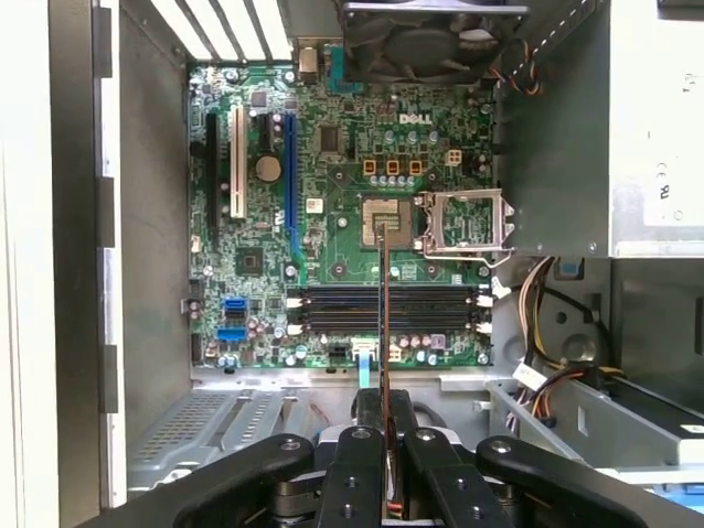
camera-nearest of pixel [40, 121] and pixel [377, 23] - Pixel [377, 23]
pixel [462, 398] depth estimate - 37.3 centimetres
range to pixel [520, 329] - 37.0 centimetres
